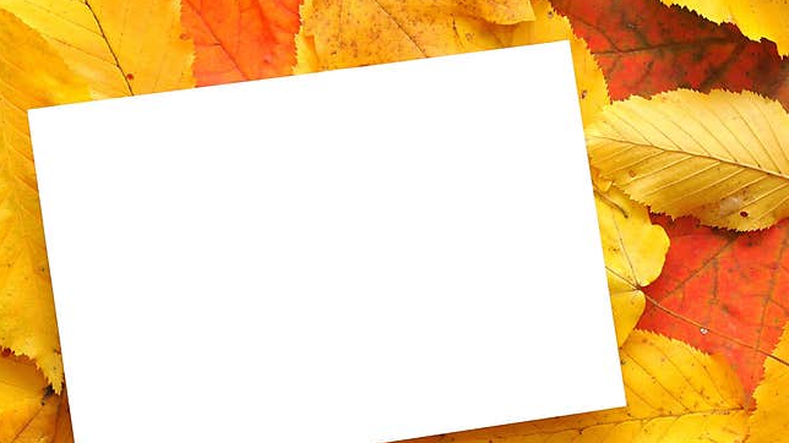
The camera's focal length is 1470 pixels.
**Range to the blank white card at [324, 262]? Roughly is fine.**
40cm

